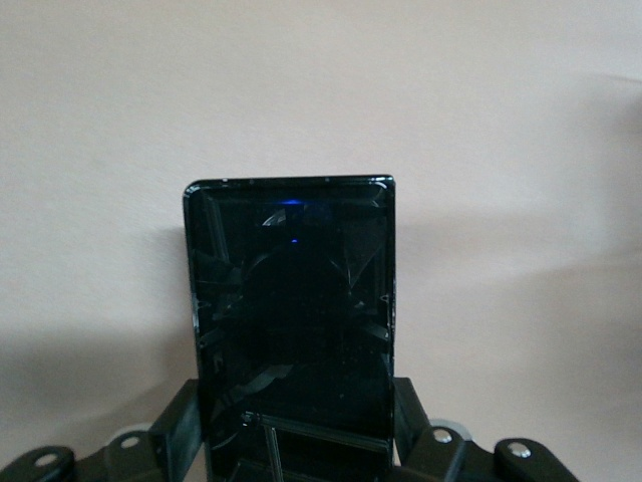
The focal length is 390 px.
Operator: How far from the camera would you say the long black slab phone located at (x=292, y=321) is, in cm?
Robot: about 13.6 cm
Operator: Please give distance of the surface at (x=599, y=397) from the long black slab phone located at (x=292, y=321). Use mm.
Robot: about 246 mm
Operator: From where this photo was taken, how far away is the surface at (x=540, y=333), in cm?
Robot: about 25.0 cm
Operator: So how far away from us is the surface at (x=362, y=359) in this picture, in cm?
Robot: about 13.7 cm
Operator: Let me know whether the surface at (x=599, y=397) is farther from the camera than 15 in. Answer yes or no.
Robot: no
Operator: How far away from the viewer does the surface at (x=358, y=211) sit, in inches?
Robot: about 5.1 in
